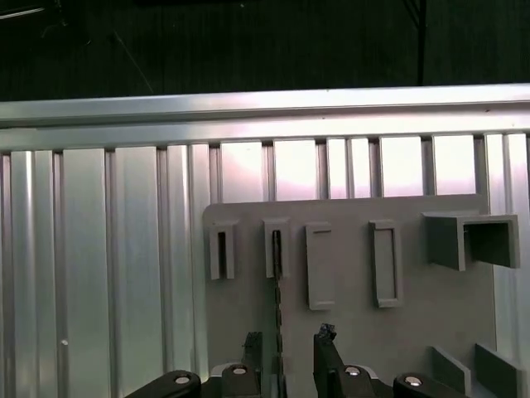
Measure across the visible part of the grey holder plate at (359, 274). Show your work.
True span ≈ 20.7 cm
Edge pixels: (207, 302), (493, 292)
Span in pixels = √((493 − 207)² + (302 − 292)²) = 286 px
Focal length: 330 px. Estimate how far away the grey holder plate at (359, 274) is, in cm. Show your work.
Depth = focal length × true span / span in pixels = 330 × 20.7 / 286 = 23.9 cm
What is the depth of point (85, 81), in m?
1.089
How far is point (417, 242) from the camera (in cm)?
23.5
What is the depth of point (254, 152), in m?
0.244
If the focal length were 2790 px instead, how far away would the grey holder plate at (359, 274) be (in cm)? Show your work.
Depth = focal length × true span / span in pixels = 2790 × 20.7 / 286 = 201.9 cm
